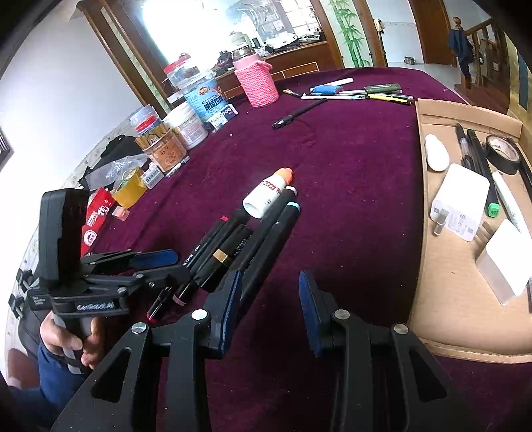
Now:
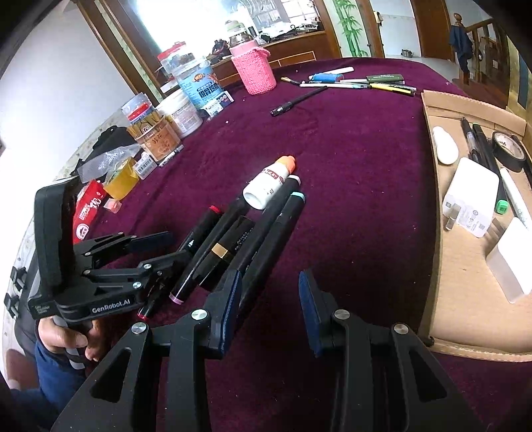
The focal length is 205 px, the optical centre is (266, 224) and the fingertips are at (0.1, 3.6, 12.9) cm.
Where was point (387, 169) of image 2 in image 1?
[380, 178]
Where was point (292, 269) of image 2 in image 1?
[287, 274]
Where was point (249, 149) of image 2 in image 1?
[251, 161]
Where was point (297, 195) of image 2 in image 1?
[293, 205]
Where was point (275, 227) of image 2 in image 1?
[271, 235]
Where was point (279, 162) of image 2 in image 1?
[277, 174]
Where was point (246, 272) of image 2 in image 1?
[244, 275]
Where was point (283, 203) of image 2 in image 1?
[279, 212]
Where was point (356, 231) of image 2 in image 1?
[348, 238]
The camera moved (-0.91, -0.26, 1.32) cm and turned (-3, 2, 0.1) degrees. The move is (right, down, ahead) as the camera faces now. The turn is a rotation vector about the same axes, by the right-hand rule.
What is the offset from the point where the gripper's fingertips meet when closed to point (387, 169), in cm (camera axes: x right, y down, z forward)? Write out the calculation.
In image 1: (380, 178)
Lens distortion: too large to triangulate
Depth by eye ≈ 17.6 cm
Right of the camera ≈ 12.1 cm
Down from the camera ≈ -5.6 cm
Offset = (right, down, depth) − fingertips = (12.1, -5.6, 17.6) − (0.1, 3.6, 12.9) = (12.0, -9.2, 4.7) cm
If I closed now, would that point be between the fingertips? no
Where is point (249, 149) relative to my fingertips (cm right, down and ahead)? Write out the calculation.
In image 1: (251, 161)
Lens distortion: small
Without the rotation = (251, 161) rotated by (3, -2, -0.1) degrees = (243, 149)
Parallax in x = 243 − 249 = -6 px, too small to triangulate
Depth by eye ≈ 28.4 cm
Right of the camera ≈ -2.5 cm
Down from the camera ≈ -11.1 cm
Offset = (right, down, depth) − fingertips = (-2.5, -11.1, 28.4) − (0.1, 3.6, 12.9) = (-2.6, -14.7, 15.5) cm
If I closed now, would that point be between the fingertips? no
